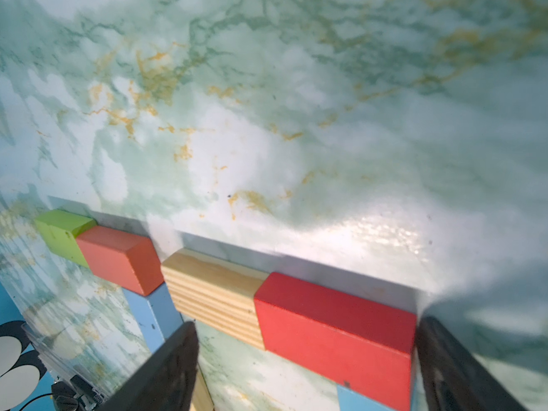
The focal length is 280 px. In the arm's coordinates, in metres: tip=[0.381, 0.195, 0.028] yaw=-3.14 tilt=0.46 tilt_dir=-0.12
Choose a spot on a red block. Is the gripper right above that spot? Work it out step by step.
Red block: pixel (332, 335)
Spot straight below the gripper: (310, 324)
Gap right in the image ≈ 0.008 m
Gap up in the image ≈ 0.000 m
Image right, in the arm's axes = (cos(yaw), sin(yaw)) = (cos(-3.14), sin(-3.14)) = (-1.000, -0.002)
Image up, in the arm's axes = (-sin(yaw), cos(yaw)) = (0.002, -1.000)
Move = gap right × image right + gap up × image up = 0.008 × (-1.000, -0.002) + 0.000 × (0.002, -1.000) = (-0.008, 0.000) m
New position = tip + move = (0.381, 0.195) + (-0.008, 0.000) = (0.373, 0.195) m
Length of the move = √((-0.008)² + 0.000²) = 0.008 m
Lined up (within 0.02 m)? 0.008 < 0.02, so yes
